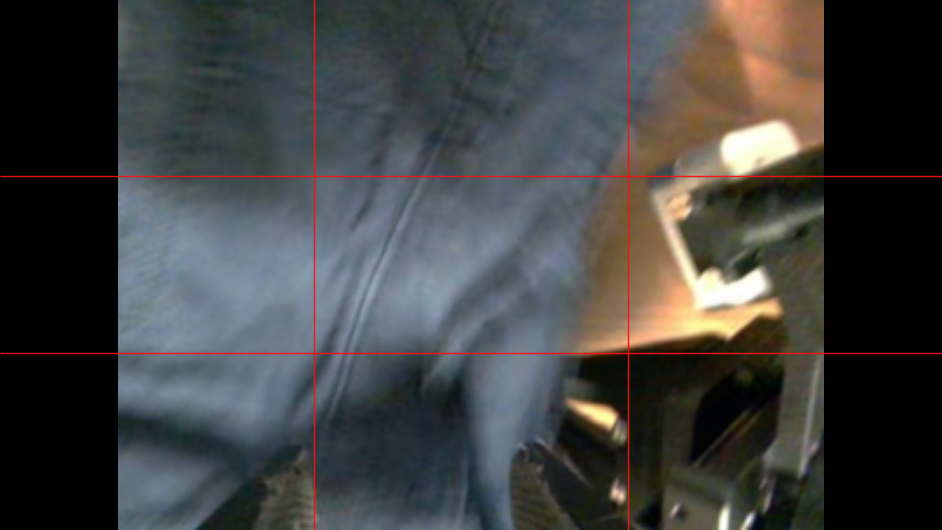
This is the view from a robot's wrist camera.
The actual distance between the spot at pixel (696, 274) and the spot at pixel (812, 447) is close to 0.048 meters.
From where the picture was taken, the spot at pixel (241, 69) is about 0.129 meters away.
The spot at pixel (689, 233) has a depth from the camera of 0.139 meters.
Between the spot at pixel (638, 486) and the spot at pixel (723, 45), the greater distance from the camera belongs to the spot at pixel (723, 45).
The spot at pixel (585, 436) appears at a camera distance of 0.194 meters.
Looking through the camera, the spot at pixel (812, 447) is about 0.138 meters away.
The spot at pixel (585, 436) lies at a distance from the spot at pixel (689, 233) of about 0.088 meters.
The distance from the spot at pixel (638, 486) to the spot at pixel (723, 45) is 0.160 meters.
